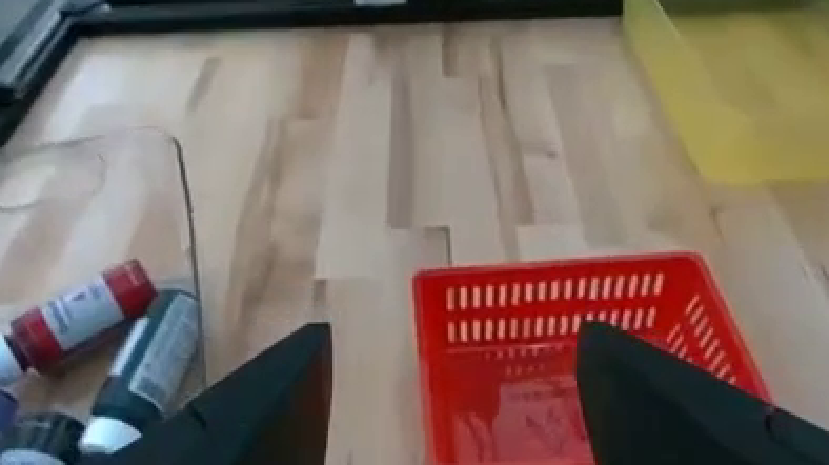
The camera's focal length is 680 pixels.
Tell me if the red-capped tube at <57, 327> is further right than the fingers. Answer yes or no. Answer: No.
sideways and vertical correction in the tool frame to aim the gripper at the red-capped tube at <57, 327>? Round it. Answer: Left: 20 cm, down: 12 cm.
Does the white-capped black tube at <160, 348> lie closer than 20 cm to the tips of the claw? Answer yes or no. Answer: No.
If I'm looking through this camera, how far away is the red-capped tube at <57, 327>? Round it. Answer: 37 cm.
